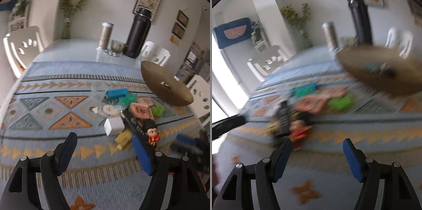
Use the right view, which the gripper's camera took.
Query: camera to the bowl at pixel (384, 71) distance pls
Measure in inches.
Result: roughly 8.5 in
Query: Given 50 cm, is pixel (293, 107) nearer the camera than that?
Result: yes
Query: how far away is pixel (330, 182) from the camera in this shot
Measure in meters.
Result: roughly 0.101 m
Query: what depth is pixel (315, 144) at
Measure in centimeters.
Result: roughly 15.2 cm
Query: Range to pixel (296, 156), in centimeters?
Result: roughly 14.4 cm
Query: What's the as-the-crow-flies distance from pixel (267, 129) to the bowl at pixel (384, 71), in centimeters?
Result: roughly 33.9 cm
